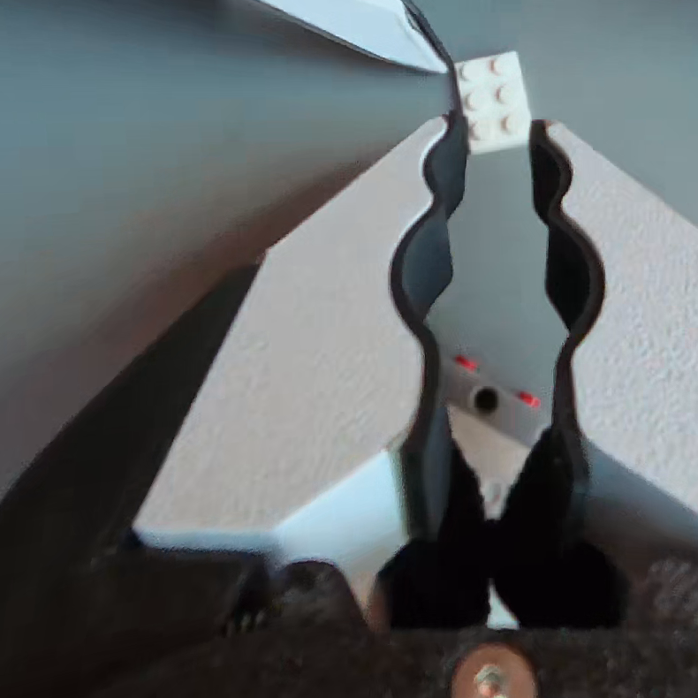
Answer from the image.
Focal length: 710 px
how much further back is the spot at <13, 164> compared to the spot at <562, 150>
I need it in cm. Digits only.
9.0
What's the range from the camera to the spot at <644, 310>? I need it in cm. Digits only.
8.2
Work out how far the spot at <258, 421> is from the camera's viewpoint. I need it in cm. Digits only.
8.1
